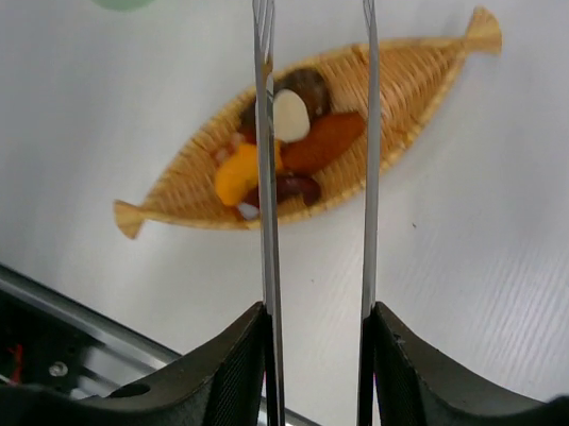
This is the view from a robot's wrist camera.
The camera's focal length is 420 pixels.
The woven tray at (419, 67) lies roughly 21.1 centimeters from the fingertips.
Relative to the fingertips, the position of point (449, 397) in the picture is lower.
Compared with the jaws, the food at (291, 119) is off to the left.
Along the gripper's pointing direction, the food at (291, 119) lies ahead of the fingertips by 17.9 centimeters.
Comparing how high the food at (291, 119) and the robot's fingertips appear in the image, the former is higher.
